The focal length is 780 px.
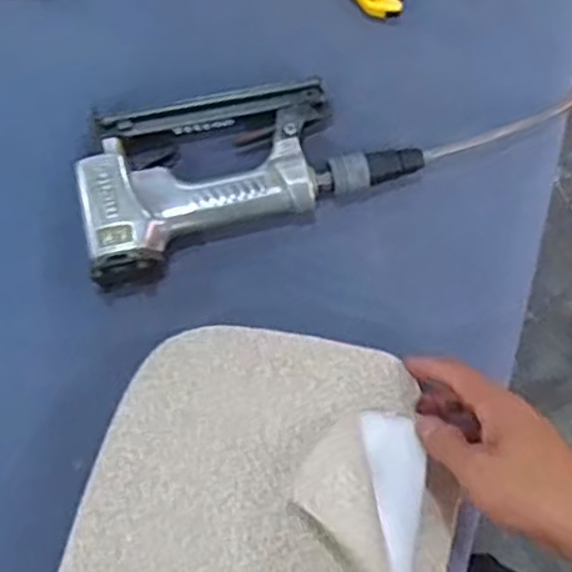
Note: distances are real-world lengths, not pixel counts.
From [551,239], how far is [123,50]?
0.96 m

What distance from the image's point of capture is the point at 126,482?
0.48 metres

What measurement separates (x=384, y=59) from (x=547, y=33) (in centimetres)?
13.9

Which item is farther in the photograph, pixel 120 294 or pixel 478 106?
pixel 478 106

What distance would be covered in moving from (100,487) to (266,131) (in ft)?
0.94

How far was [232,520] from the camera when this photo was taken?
0.48 meters

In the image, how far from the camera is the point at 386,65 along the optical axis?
64.0 cm

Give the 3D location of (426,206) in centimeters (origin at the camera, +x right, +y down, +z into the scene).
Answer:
(11.0, -6.2, 61.0)

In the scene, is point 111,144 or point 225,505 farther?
point 111,144

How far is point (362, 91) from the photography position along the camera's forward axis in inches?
25.28

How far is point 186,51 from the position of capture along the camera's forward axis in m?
0.65

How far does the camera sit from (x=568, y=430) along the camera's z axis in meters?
1.34

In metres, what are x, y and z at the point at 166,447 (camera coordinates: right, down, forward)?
(-0.076, 0.103, 0.493)

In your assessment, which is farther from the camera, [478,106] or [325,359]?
[478,106]

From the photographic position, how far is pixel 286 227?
594 mm

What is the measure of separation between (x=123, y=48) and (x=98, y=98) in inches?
1.95

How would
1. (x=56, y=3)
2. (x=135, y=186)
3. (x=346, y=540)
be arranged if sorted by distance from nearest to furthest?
(x=346, y=540) < (x=135, y=186) < (x=56, y=3)

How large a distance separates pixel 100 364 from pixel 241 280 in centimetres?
12.2

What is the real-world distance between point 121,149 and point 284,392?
0.22 meters

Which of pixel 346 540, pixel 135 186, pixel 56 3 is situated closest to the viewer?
pixel 346 540

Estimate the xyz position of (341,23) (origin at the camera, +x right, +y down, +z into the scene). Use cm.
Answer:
(4.5, -21.4, 64.0)

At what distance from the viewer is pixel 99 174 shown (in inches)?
22.28

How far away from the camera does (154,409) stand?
19.83 inches
